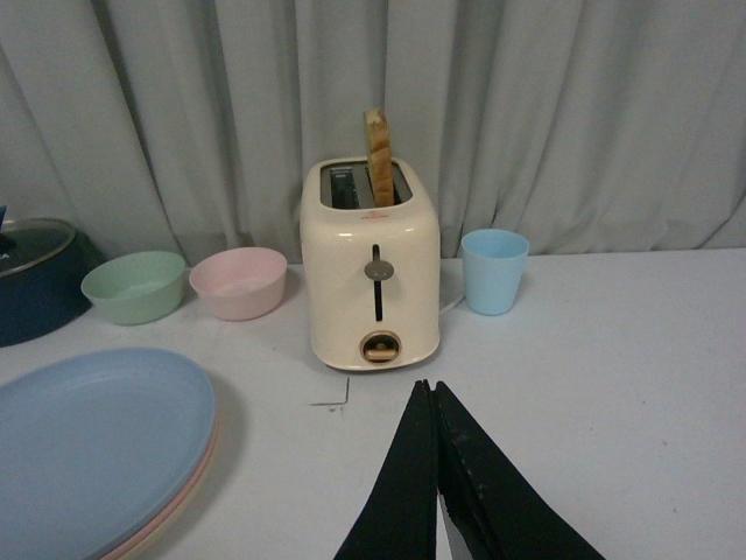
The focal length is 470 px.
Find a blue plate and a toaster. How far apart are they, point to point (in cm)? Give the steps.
Blue plate: at (107, 431), depth: about 40.6 cm
Toaster: at (371, 259), depth: about 40.1 cm
Gap across the image: about 27.7 cm
Depth gap = 40.6 - 40.1 = 0.5 cm
Distance = sqrt(gap across the image^2 + depth gap^2) = sqrt(27.7^2 + 0.5^2) = 27.7 cm
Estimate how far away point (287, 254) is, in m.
0.644
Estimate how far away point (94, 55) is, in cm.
48.6
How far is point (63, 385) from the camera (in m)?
0.445
